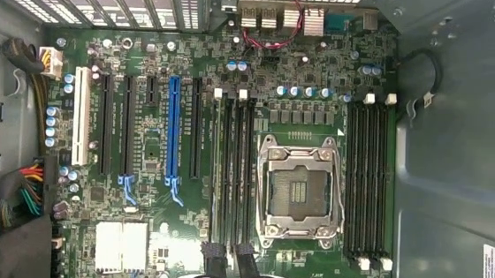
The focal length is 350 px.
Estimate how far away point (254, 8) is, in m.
0.303
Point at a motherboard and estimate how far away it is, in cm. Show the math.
Location: (189, 139)
Opposite edges: (59, 181), (393, 167)
Apparent size = sqrt((393 - 59)^2 + (181 - 167)^2) = 334 px
Physical size ≈ 30.4 cm
Depth = focal length * physical size / apparent size = 350 * 30.4 / 334 = 31.9 cm
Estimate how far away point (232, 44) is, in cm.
31.9
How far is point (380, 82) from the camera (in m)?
0.326
